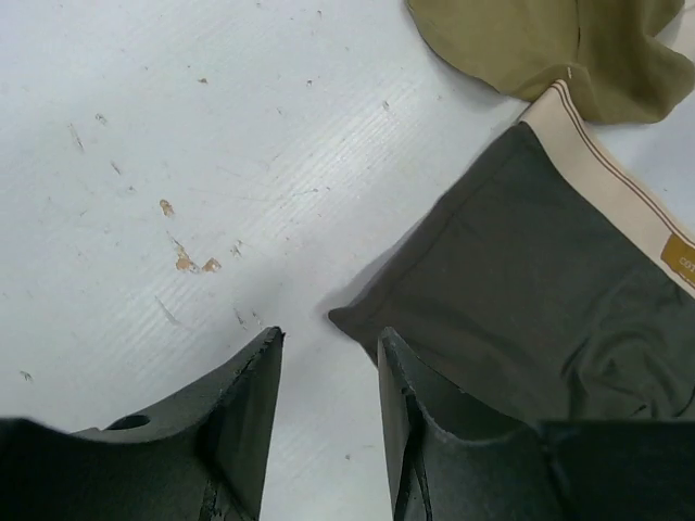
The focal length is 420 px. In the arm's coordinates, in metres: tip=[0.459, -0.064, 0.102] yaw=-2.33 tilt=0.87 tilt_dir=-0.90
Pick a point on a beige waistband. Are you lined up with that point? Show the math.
Beige waistband: pixel (580, 157)
Spot straight below the gripper: (309, 310)
Offset right in the image ≈ 0.174 m
Offset up in the image ≈ 0.097 m
Image right, in the arm's axes = (cos(yaw), sin(yaw)) = (cos(-2.33), sin(-2.33)) = (-0.688, -0.725)
Image up, in the arm's axes = (-sin(yaw), cos(yaw)) = (0.725, -0.688)
Move = offset right × image right + offset up × image up = 0.174 × (-0.688, -0.725) + 0.097 × (0.725, -0.688) = (-0.049, -0.193) m
Target = tip + move = (0.459, -0.064) + (-0.049, -0.193) = (0.410, -0.257) m
Length of the move = √((-0.049)² + (-0.193)²) = 0.199 m
Lined up (within 0.02 m)? 0.199 ≥ 0.02, so no
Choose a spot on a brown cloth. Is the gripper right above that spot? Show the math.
Brown cloth: pixel (519, 46)
Spot straight below the gripper: (309, 310)
Offset right in the image ≈ 0.130 m
Offset up in the image ≈ 0.164 m
Image right, in the arm's axes = (cos(yaw), sin(yaw)) = (cos(-2.33), sin(-2.33)) = (-0.688, -0.725)
Image up, in the arm's axes = (-sin(yaw), cos(yaw)) = (0.725, -0.688)
Move = offset right × image right + offset up × image up = 0.130 × (-0.688, -0.725) + 0.164 × (0.725, -0.688) = (0.029, -0.207) m
Target = tip + move = (0.459, -0.064) + (0.029, -0.207) = (0.488, -0.271) m
Length of the move = √(0.029² + (-0.207)²) = 0.209 m
Lined up (within 0.02 m)? 0.209 ≥ 0.02, so no
